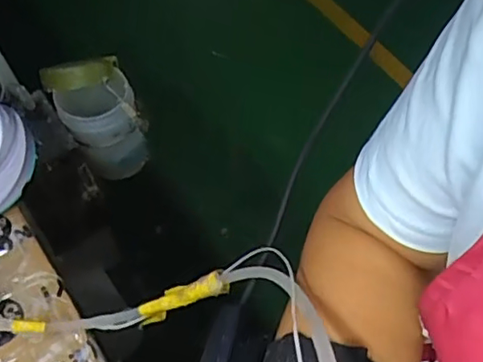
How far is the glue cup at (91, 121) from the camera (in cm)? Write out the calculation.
Opposite edges: (71, 62), (130, 177)
Real span ≈ 13.5 cm
Apparent span = √((130 - 71)² + (177 - 62)²) = 129 px
Focal length ≈ 570 px
Distance = focal length × real span / apparent span = 570 × 13.5 / 129 = 59.7 cm
